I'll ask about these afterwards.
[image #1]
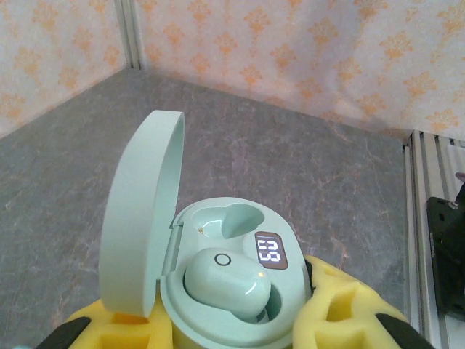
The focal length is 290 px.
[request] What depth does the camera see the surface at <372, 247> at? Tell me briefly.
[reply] About 40.2cm.
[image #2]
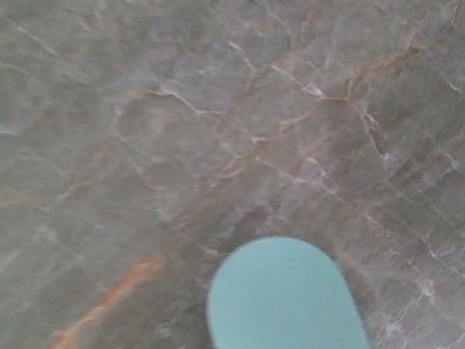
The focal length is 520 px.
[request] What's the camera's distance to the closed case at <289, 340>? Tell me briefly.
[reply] Depth: 14.1cm.
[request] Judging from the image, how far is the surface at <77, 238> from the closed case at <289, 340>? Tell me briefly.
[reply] About 7.3cm.
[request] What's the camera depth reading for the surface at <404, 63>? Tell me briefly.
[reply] Somewhere near 17.3cm.
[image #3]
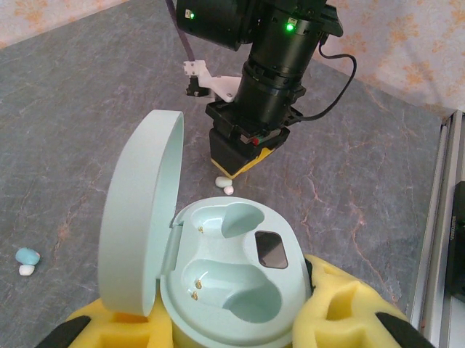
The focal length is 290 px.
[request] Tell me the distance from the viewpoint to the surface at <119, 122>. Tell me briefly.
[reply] About 41.5cm from the camera.
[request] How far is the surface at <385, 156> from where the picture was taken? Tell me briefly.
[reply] 45.9cm.
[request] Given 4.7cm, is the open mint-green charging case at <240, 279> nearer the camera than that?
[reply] no
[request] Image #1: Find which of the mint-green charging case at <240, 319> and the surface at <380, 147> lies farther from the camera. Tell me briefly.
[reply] The surface at <380, 147>, I'd say.
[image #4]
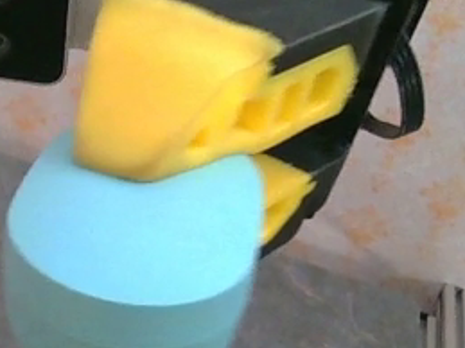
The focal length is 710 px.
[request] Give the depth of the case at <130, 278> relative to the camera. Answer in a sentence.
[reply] That's 9.9cm.
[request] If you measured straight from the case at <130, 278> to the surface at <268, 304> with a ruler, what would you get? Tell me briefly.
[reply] Around 61.5cm, point to point.
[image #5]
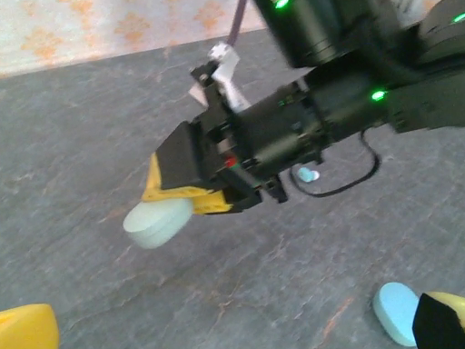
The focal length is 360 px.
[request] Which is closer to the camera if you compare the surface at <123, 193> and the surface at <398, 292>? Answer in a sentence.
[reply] The surface at <398, 292> is in front.
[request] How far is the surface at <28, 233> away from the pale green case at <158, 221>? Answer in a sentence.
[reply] The distance is about 19.1cm.
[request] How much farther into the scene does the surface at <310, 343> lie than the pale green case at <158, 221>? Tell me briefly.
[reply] About 4.7cm further away.
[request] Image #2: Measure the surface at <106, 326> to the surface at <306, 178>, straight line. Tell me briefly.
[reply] approx 7.8cm
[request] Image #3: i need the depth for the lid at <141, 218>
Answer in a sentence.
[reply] Its depth is about 5.7cm.
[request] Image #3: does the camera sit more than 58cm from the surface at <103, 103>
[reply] no
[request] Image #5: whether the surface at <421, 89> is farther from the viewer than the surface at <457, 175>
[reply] no
